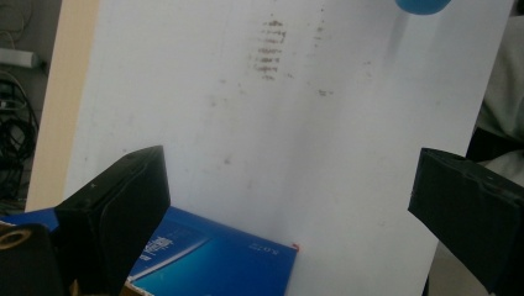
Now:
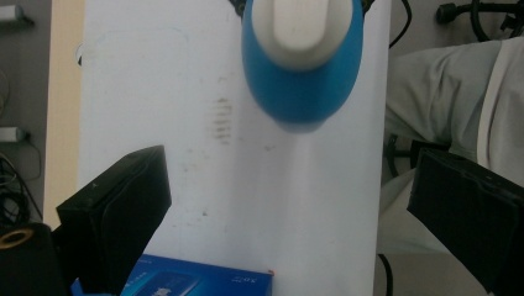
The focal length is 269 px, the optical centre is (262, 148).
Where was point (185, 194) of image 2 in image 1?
[208, 133]
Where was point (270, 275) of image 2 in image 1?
[294, 250]
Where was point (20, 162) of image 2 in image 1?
[32, 90]
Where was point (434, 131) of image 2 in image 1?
[517, 120]
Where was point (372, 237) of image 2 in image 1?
hidden
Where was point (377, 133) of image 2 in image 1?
[474, 96]
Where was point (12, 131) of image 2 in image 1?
[29, 56]
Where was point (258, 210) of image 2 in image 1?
[295, 168]
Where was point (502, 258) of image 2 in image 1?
on the gripper
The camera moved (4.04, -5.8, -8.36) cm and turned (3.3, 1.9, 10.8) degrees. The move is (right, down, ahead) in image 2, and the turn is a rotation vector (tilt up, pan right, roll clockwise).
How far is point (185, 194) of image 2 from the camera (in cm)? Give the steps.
Same point in image 1: (208, 133)
Lens distortion: small
Without the rotation = (208, 133) rotated by (-3.3, -1.9, -10.8) degrees = (198, 160)
Parallax in y = 160 - 194 = -34 px
Pixels from centre = 160 - 148 = 12 px
Depth = (focal length * move down - pixels from centre * move ahead) / parallax = (269 * (-5.8) - 12 * (-8.36)) / (-34) = (-1560.2 - (-100.32)) / (-34) = -1459.88 / (-34) = 42.9 cm
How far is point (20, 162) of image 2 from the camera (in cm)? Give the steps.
Same point in image 1: (32, 90)
Lens distortion: small
Without the rotation = (32, 90) rotated by (-3.3, -1.9, -10.8) degrees = (12, 150)
Parallax in y = 150 - 162 = -12 px
Pixels from centre = 150 - 148 = 2 px
Depth = (focal length * move down - pixels from centre * move ahead) / parallax = (269 * (-5.8) - 2 * (-8.36)) / (-12) = (-1560.2 - (-16.72)) / (-12) = -1543.48 / (-12) = 128.6 cm
